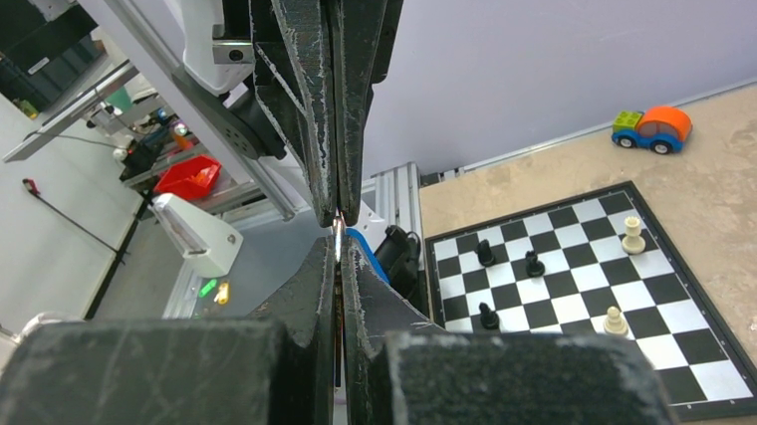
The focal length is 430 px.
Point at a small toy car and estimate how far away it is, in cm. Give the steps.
Position in the image: (655, 130)
Opposite edges: (648, 147), (656, 106)
Span in the image = sqrt((656 - 648)^2 + (147 - 106)^2) = 42 px
True span ≈ 6.2 cm
Distance from the camera = focal length * true span / span in the image = 430 * 6.2 / 42 = 63.5 cm
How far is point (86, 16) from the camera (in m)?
0.993
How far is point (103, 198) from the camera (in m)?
2.852
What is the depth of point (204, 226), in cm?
90.3
